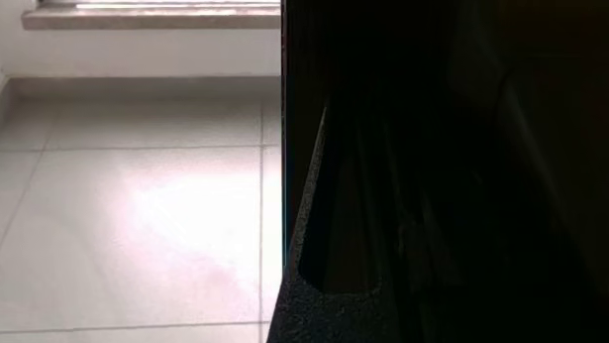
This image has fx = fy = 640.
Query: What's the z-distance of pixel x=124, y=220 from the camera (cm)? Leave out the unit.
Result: 149.4
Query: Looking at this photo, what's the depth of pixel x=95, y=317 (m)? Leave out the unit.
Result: 1.312
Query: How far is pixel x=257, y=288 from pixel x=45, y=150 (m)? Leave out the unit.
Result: 0.707
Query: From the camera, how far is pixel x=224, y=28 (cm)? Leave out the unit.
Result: 167.4
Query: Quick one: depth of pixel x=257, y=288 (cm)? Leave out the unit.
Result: 136.8
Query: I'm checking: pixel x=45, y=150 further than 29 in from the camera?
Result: yes
